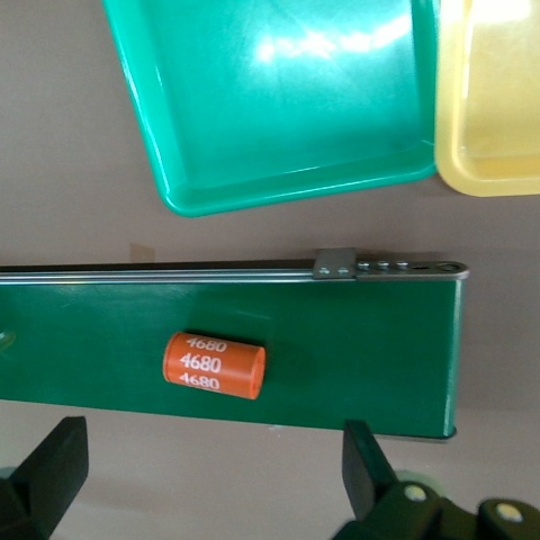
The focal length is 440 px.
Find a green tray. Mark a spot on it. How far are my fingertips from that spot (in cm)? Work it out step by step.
Where the fingertips would meet: pixel (220, 430), depth ≈ 16.4 cm
Green tray: pixel (270, 101), depth ≈ 36.9 cm
Forward = object depth - fingertip depth = 36.9 - 16.4 = 20.5 cm
Right of the fingertips ≈ 2.9 cm
Down from the fingertips ≈ -20.4 cm
Distance = √(forward² + right² + down²) = √(20.5² + 2.9² + (-20.4)²) = 29.1 cm
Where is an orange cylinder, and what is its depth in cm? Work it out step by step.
Pixel: (222, 366)
Edge pixels: (164, 354), (263, 374)
Size in pixels = √((263 - 164)² + (374 - 354)²) = 101 px
True size ≈ 9.1 cm
Distance from the camera = focal length · true size / size in pixels = 440 · 9.1 / 101 = 39.6 cm
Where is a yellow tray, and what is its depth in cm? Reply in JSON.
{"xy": [522, 62], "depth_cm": 31.1}
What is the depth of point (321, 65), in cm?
34.7
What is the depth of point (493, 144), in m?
0.337
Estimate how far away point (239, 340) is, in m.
0.391
